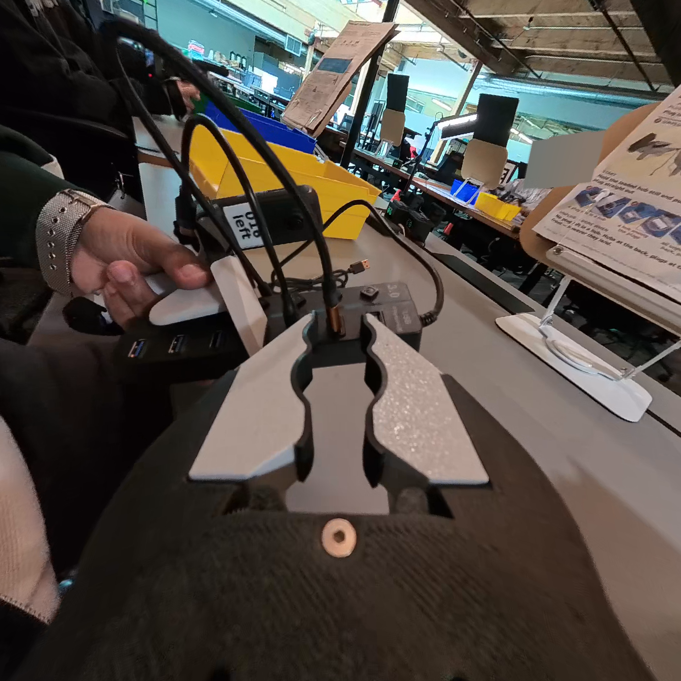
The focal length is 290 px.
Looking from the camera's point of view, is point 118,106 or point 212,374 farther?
point 118,106

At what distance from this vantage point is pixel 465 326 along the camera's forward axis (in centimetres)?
44.9

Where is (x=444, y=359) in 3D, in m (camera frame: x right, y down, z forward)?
(0.130, 0.024, 0.356)

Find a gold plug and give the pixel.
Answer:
(336, 320)

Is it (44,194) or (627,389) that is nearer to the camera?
(44,194)

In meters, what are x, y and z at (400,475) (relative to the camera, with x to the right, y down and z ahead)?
(0.014, 0.033, 0.069)

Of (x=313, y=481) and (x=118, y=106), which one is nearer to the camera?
(x=313, y=481)

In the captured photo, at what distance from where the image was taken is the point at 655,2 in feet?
8.41

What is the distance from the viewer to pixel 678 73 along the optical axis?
3330 mm

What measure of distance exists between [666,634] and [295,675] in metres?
0.30

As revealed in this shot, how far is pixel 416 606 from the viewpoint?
0.139 feet

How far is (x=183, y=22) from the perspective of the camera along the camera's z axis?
4.54 metres

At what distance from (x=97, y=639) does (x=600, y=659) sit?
0.224 feet

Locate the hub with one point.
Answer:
[370,308]

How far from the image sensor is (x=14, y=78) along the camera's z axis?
1.990ft

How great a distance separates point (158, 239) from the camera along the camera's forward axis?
0.18 metres

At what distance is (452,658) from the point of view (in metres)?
0.04

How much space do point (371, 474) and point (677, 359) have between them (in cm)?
491.3

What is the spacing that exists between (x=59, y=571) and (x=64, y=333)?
0.67 metres
